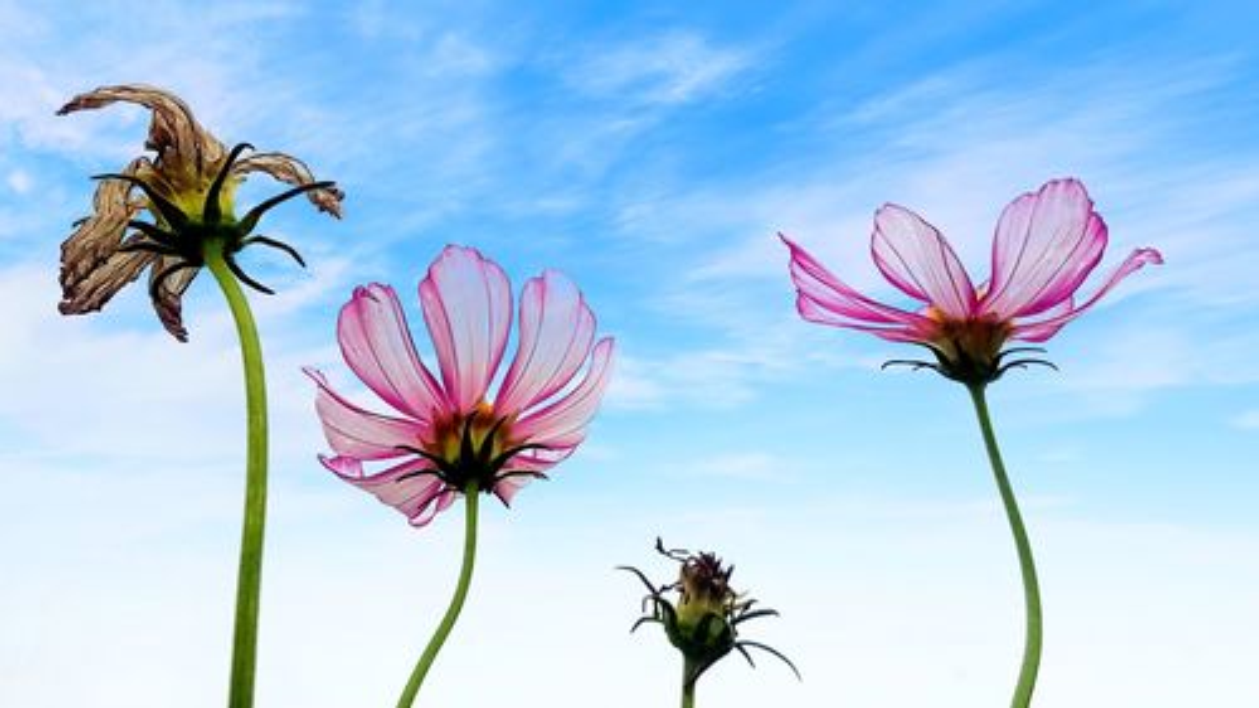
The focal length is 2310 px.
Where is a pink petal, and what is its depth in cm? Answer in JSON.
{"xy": [467, 321], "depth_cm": 39.7}
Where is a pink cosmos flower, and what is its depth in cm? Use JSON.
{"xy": [950, 296], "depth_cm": 41.3}
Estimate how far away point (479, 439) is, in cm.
40.4
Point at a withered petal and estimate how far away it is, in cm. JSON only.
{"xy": [164, 124], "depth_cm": 38.7}
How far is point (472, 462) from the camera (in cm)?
40.0
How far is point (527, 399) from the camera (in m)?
0.405
